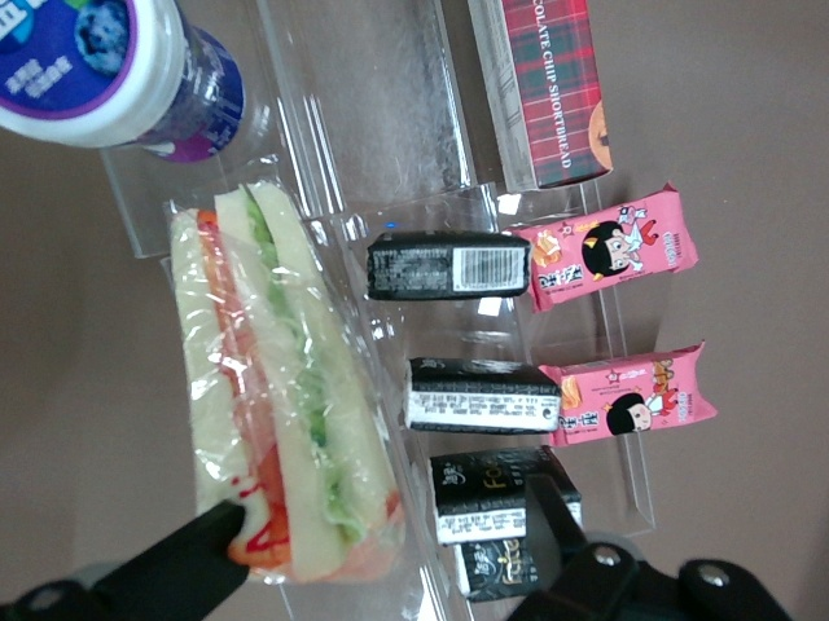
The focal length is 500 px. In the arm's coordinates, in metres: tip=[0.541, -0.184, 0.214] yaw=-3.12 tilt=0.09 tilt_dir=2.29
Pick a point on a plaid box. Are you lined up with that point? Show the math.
Plaid box: pixel (549, 84)
Spot straight below the gripper: (388, 482)
Error right in the picture ~ 0.082 m
Error up in the picture ~ 0.141 m
Picture right, in the arm's axes = (cos(yaw), sin(yaw)) = (cos(-3.12), sin(-3.12)) = (-1.000, -0.022)
Picture up, in the arm's axes = (-sin(yaw), cos(yaw)) = (0.022, -1.000)
Move = error right * picture right + error up * picture up = 0.082 * (-1.000, -0.022) + 0.141 * (0.022, -1.000) = (-0.079, -0.143) m
New position = tip + move = (0.541, -0.184) + (-0.079, -0.143) = (0.462, -0.327) m
Distance to move = sqrt((-0.079)**2 + (-0.143)**2) = 0.163 m
Lined up (within 0.02 m)? 0.163 >= 0.02, so no
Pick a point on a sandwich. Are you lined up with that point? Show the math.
Sandwich: pixel (279, 388)
Spot straight below the gripper: (388, 482)
Error right in the picture ~ -0.030 m
Error up in the picture ~ 0.034 m
Picture right, in the arm's axes = (cos(yaw), sin(yaw)) = (cos(-3.12), sin(-3.12)) = (-1.000, -0.022)
Picture up, in the arm's axes = (-sin(yaw), cos(yaw)) = (0.022, -1.000)
Move = error right * picture right + error up * picture up = -0.030 * (-1.000, -0.022) + 0.034 * (0.022, -1.000) = (0.031, -0.033) m
New position = tip + move = (0.541, -0.184) + (0.031, -0.033) = (0.572, -0.217) m
Distance to move = sqrt(0.031**2 + (-0.033)**2) = 0.045 m
Lined up (within 0.02 m)? 0.045 >= 0.02, so no
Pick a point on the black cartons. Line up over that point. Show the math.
Black cartons: pixel (482, 395)
Spot straight below the gripper: (388, 482)
Error right in the picture ~ 0.044 m
Error up in the picture ~ -0.003 m
Picture right, in the arm's axes = (cos(yaw), sin(yaw)) = (cos(-3.12), sin(-3.12)) = (-1.000, -0.022)
Picture up, in the arm's axes = (-sin(yaw), cos(yaw)) = (0.022, -1.000)
Move = error right * picture right + error up * picture up = 0.044 * (-1.000, -0.022) + (-0.003) * (0.022, -1.000) = (-0.044, 0.002) m
New position = tip + move = (0.541, -0.184) + (-0.044, 0.002) = (0.497, -0.182) m
Distance to move = sqrt((-0.044)**2 + 0.002**2) = 0.044 m
Already lined up (within 0.02 m)? 0.044 >= 0.02, so no
